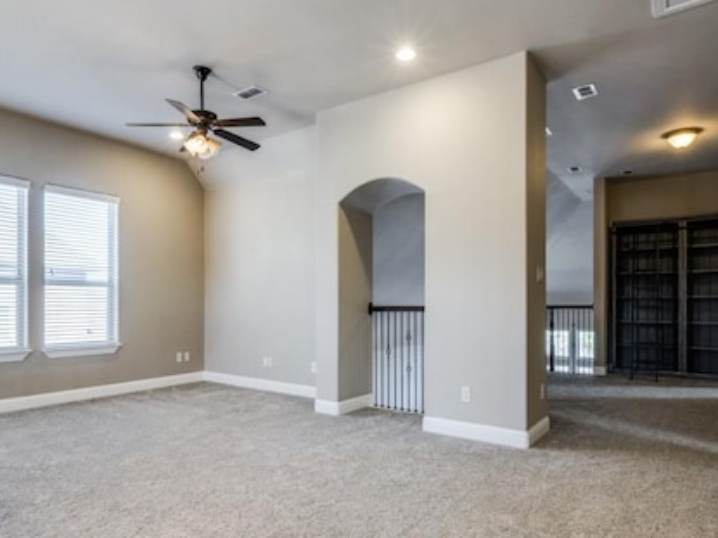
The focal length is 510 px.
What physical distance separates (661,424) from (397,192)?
333 cm

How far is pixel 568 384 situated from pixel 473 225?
3715mm

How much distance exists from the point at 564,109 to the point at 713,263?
4.24 m

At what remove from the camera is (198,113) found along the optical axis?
424cm

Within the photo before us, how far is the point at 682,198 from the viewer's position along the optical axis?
7936 mm

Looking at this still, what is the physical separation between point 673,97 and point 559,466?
12.2 ft

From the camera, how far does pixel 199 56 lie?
13.7 feet

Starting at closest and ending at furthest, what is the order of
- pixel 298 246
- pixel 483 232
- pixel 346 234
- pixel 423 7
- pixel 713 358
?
pixel 423 7, pixel 483 232, pixel 346 234, pixel 298 246, pixel 713 358

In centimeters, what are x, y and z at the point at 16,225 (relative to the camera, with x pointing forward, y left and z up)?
(540, 362, 44)

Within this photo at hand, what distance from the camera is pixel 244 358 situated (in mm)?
6728

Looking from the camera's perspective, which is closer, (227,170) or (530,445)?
(530,445)

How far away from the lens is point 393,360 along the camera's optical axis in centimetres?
569

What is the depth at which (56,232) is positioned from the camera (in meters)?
5.72

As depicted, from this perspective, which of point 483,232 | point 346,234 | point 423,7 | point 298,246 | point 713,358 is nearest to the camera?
point 423,7

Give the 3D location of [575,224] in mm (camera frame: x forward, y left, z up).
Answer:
(10032, -4198, 832)

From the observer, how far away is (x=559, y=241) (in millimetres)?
10535

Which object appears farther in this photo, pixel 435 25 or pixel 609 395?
pixel 609 395

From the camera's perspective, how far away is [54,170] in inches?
226

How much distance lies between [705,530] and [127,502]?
306 centimetres

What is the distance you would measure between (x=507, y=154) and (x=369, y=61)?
134cm

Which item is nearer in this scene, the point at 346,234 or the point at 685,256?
the point at 346,234

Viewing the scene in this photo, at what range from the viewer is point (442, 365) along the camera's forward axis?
433 cm

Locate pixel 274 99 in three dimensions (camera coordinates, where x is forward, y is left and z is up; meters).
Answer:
(5.07, 0.82, 1.61)
